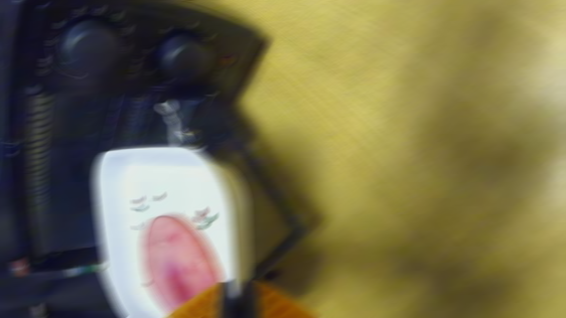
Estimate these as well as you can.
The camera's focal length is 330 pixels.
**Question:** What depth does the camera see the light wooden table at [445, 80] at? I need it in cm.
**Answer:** 17.5 centimetres

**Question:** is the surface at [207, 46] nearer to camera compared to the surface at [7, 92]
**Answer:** no

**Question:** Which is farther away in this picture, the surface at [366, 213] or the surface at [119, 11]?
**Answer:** the surface at [366, 213]

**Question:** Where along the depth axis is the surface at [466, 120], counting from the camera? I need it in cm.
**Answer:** 16.9 centimetres

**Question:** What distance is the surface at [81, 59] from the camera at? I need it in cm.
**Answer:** 14.7 centimetres

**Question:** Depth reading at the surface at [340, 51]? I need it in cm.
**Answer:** 21.8 centimetres

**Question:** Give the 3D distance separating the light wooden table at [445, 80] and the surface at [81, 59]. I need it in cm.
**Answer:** 20.8 centimetres

